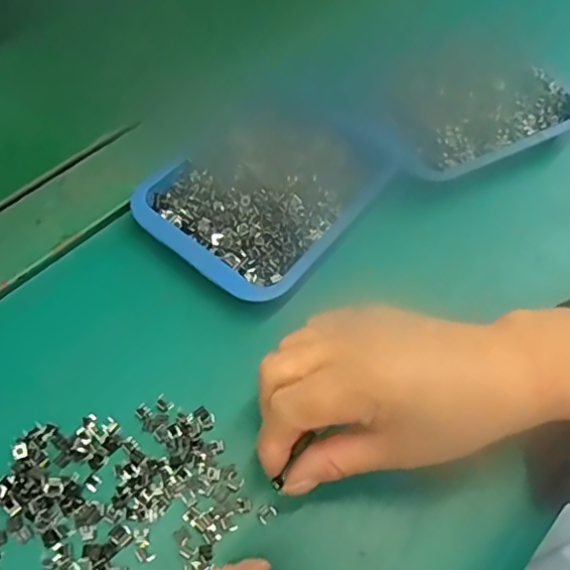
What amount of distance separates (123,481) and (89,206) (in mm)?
176

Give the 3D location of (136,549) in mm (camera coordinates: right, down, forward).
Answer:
(-71, 126, 267)

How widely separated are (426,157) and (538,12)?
2.312 feet

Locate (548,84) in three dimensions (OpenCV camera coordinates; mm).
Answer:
(189, -144, 404)

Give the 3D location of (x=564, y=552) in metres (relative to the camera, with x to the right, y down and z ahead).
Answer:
(0.199, 0.191, 0.401)

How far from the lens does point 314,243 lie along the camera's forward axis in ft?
1.110

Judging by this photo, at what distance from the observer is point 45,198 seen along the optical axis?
357 mm

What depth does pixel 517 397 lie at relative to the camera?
23.8 centimetres

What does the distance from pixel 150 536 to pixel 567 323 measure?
223 millimetres

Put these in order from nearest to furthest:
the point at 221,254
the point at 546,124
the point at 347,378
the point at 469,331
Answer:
the point at 347,378
the point at 469,331
the point at 221,254
the point at 546,124

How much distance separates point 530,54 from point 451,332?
2.943 ft

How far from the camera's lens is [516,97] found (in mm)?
387

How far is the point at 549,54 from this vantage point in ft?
3.099

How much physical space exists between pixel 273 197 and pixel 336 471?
16.8 centimetres

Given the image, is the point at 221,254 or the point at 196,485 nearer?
the point at 196,485

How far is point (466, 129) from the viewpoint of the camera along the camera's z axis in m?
0.380

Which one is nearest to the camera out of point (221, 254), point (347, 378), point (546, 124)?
point (347, 378)

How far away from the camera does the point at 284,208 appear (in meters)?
0.342

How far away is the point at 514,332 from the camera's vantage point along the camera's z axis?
0.860 ft

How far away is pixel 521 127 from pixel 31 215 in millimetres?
330

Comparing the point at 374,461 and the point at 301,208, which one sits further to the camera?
the point at 301,208

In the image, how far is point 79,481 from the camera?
28.0 centimetres
